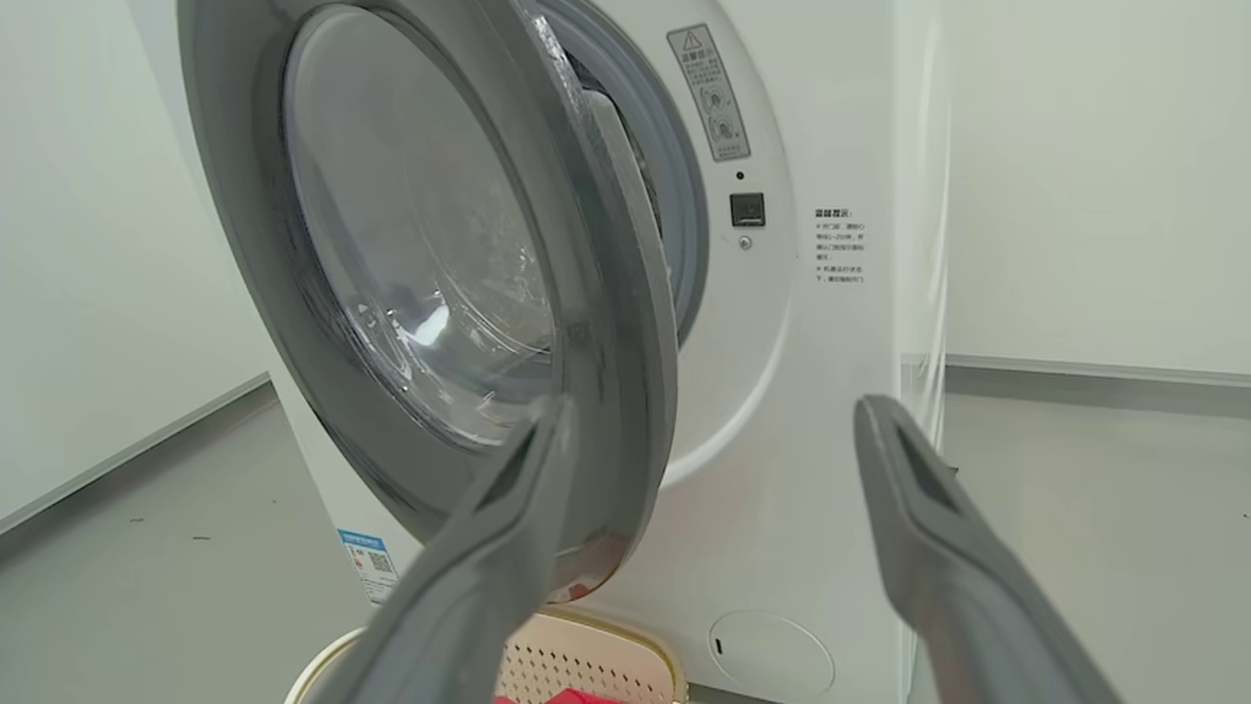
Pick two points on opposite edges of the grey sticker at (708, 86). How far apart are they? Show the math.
Physical size ≈ 8.1 cm
Opposite edges: (686, 27), (736, 159)
Apparent size = √((736 - 686)² + (159 - 27)²) = 141 px
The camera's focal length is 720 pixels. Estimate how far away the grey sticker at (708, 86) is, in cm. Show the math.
Depth = focal length · physical size / apparent size = 720 · 8.1 / 141 = 41.4 cm
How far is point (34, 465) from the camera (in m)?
1.09
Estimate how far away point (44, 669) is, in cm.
84.5
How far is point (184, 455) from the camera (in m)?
1.33
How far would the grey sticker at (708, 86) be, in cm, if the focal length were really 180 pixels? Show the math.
Depth = focal length · physical size / apparent size = 180 · 8.1 / 141 = 10.3 cm
